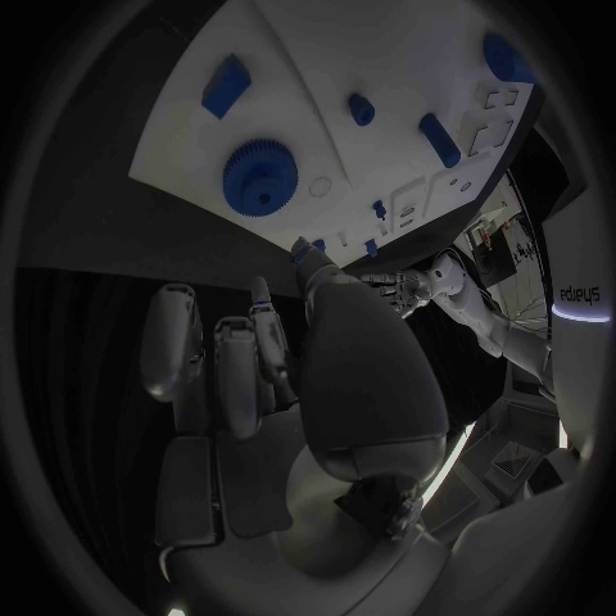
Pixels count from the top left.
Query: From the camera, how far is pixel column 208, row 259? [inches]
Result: Maybe 8.1 inches.
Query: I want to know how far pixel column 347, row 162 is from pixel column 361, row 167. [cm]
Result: About 1.9 centimeters apart.
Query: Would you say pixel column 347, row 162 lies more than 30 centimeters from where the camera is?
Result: no
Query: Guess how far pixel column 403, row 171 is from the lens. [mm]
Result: Its depth is about 159 millimeters.
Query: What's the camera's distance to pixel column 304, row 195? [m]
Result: 0.162 meters, roughly.
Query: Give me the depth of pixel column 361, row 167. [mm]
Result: It's roughly 135 millimeters from the lens.
